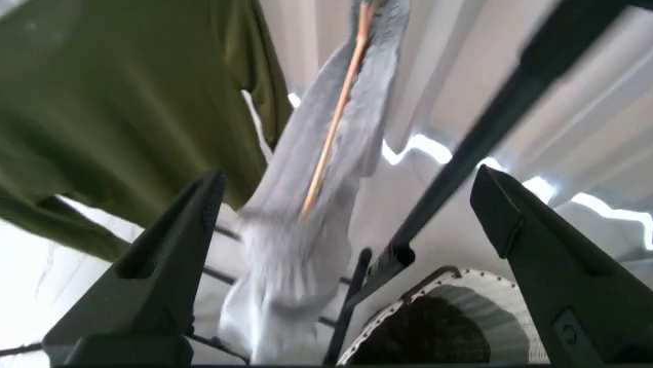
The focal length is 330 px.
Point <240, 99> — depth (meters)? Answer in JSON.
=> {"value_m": 0.508}
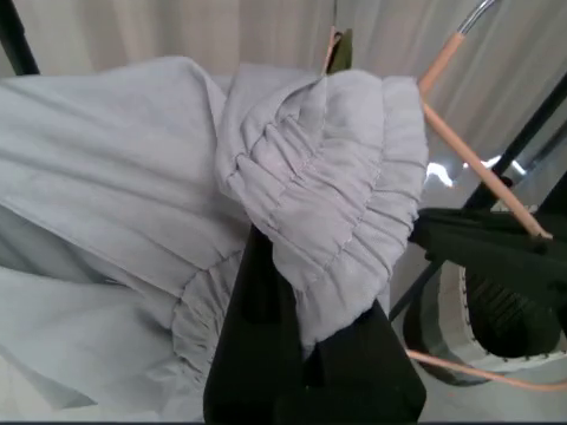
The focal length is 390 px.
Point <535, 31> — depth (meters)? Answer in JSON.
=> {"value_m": 1.308}
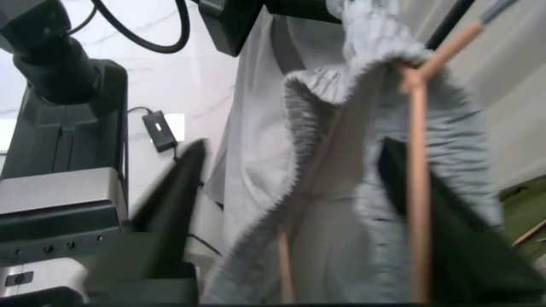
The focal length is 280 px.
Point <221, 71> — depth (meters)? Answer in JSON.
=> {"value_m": 1.630}
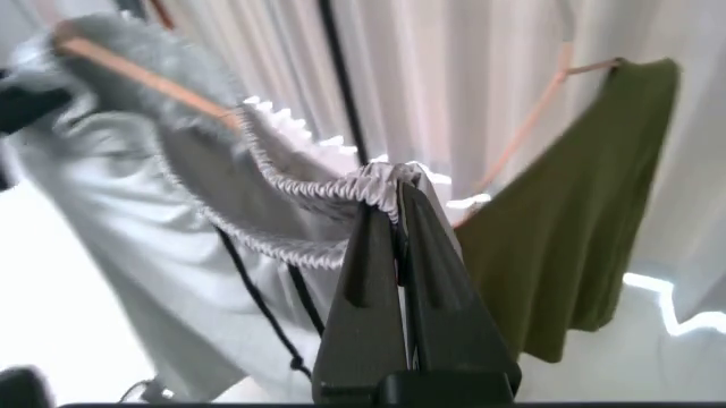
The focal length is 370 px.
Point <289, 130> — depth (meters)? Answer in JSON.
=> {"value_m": 2.210}
